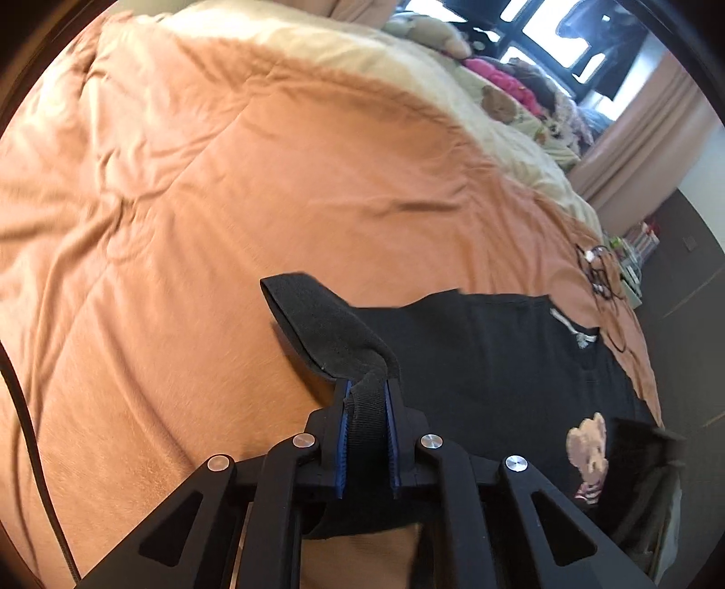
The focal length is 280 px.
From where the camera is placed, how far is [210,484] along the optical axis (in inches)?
2.16

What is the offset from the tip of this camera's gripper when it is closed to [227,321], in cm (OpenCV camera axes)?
(-9.2, -3.0, 4.4)

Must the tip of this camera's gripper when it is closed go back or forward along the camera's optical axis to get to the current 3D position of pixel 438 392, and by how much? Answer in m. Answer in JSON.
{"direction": "forward", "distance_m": 0.079}

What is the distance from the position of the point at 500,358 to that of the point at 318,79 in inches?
19.32

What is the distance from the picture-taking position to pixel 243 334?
0.575ft

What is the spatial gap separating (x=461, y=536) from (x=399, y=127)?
50.5cm

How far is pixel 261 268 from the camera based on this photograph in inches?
8.05

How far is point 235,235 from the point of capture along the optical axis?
20.9 centimetres

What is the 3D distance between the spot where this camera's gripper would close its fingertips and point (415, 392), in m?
0.09

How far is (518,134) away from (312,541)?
109.6 cm

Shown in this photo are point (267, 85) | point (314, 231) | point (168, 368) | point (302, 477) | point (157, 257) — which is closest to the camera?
point (302, 477)

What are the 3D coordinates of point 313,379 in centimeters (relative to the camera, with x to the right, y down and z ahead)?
(-3.3, 4.3, 18.1)

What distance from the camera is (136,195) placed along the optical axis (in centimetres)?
18.3

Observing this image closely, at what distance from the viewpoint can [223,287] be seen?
0.18m

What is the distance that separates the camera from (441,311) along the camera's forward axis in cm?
24.8

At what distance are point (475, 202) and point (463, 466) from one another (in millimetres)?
425

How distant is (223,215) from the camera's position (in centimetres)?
21.4

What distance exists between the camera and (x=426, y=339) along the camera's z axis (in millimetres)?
230

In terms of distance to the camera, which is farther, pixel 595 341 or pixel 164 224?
pixel 595 341

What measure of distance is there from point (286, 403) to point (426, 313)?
0.14 m

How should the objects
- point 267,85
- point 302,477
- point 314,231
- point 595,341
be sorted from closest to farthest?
point 302,477 < point 314,231 < point 267,85 < point 595,341

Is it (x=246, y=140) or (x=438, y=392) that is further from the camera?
(x=246, y=140)

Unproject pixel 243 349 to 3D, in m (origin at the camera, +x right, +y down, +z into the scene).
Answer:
(-0.079, 0.023, 0.170)

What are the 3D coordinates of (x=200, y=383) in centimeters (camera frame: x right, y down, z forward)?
(-10.1, 4.2, 14.7)

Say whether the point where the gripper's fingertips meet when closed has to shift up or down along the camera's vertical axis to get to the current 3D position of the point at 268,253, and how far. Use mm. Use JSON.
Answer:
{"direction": "up", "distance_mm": 85}

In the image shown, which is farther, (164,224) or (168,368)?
(164,224)

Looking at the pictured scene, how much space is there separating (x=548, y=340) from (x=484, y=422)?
0.591 feet
